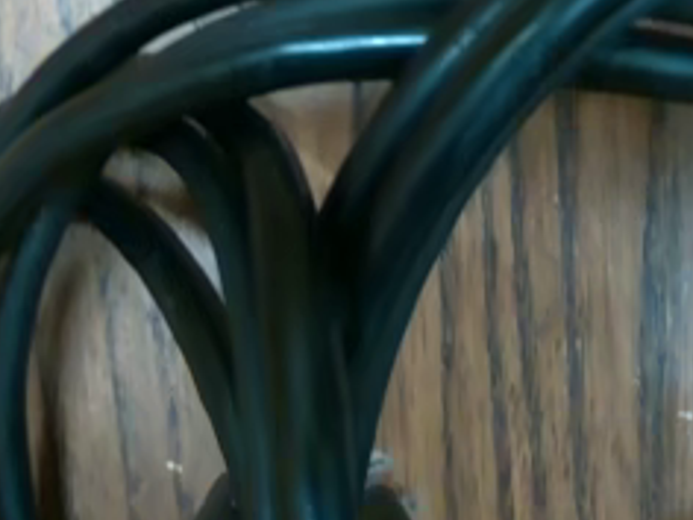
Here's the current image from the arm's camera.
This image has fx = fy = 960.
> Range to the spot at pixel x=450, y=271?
104 millimeters
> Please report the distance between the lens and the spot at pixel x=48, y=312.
112 millimeters
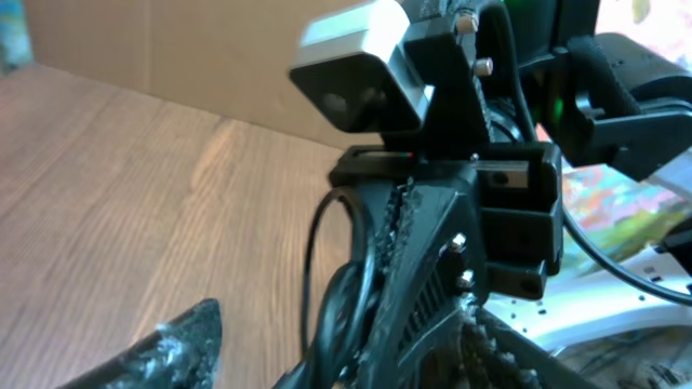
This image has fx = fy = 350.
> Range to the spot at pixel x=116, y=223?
518 millimeters
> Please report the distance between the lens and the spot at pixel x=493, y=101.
177 millimeters
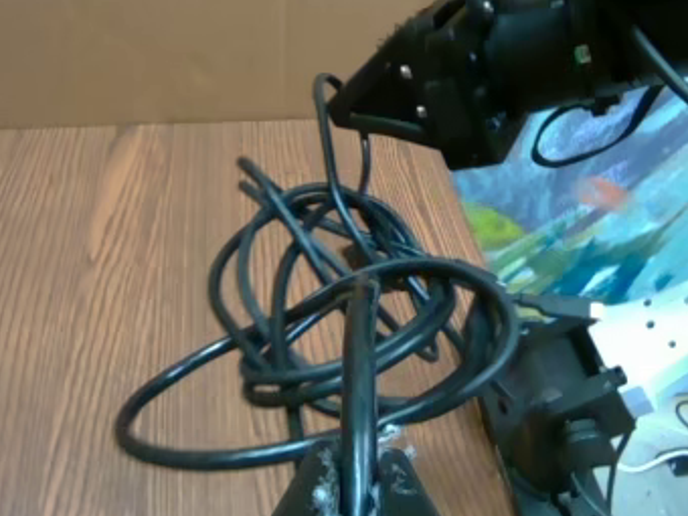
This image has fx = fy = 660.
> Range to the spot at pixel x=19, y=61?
807 millimeters
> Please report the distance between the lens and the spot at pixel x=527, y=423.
433 millimeters
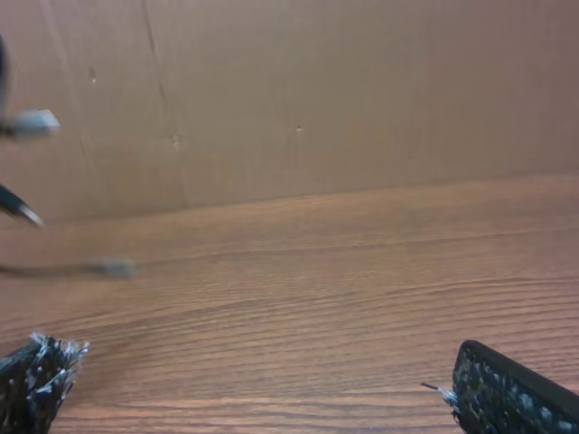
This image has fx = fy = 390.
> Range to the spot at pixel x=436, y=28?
536 millimeters
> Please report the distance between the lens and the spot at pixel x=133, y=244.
549 millimeters
